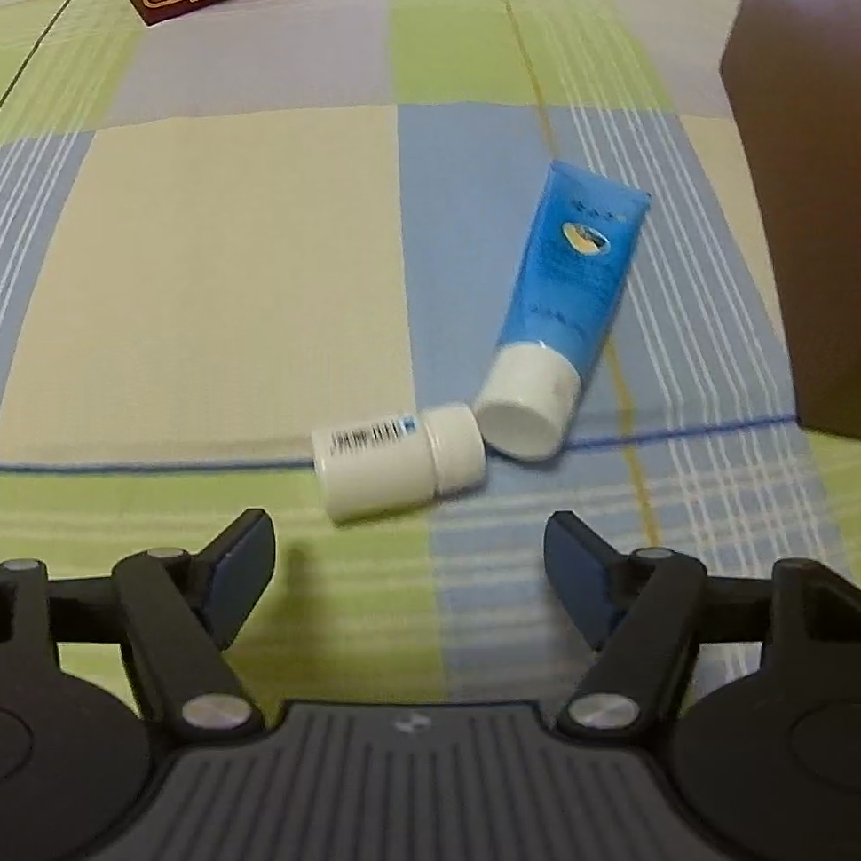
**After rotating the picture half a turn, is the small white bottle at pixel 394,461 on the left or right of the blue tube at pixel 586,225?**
right

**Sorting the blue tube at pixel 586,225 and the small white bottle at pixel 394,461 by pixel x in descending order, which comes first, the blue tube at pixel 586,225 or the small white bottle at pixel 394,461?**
the blue tube

